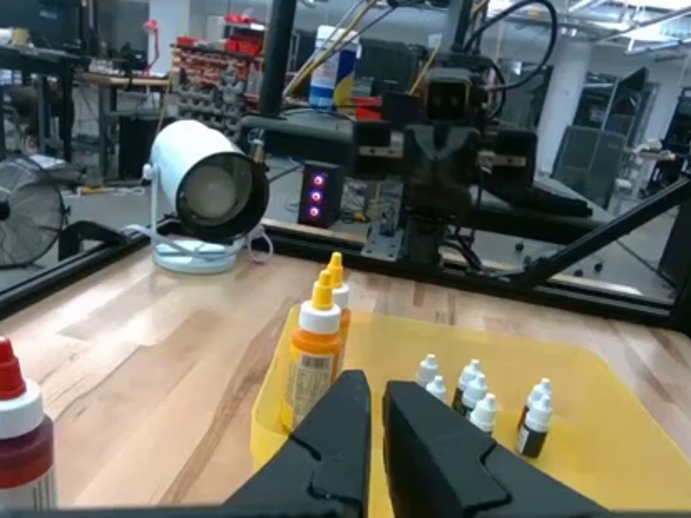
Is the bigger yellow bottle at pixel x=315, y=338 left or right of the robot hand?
left

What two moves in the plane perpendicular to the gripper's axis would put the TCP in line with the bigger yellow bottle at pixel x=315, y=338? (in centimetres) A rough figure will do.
2 centimetres left, 9 centimetres down

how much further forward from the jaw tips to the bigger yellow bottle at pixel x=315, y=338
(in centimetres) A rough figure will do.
23 centimetres

